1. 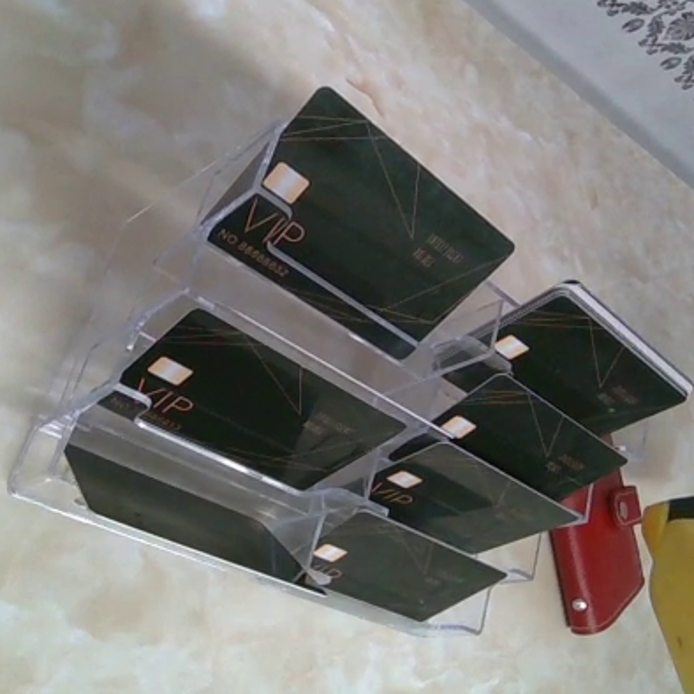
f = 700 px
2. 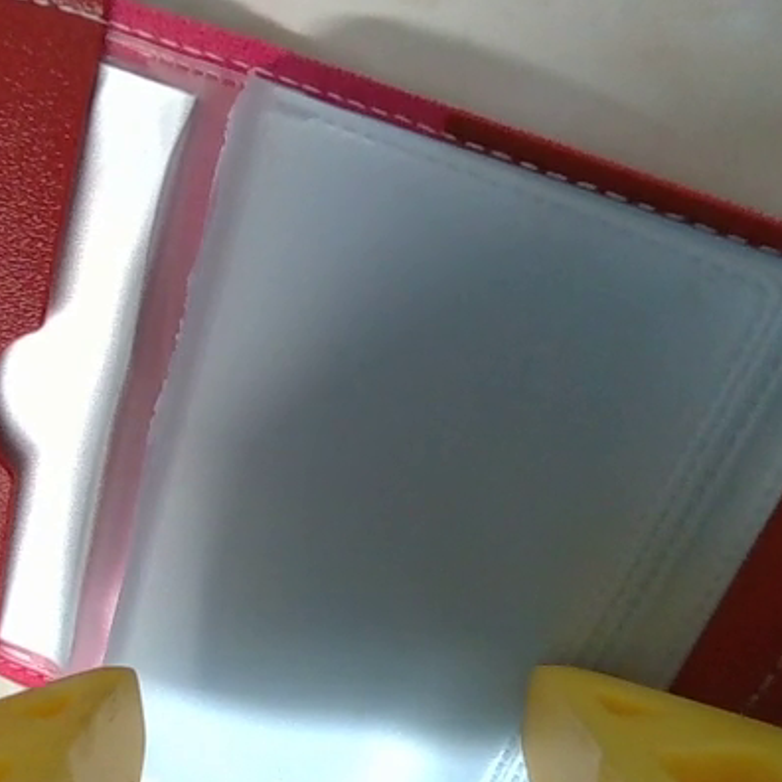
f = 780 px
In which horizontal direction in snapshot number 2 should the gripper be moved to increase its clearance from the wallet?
right
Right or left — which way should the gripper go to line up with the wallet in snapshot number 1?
right
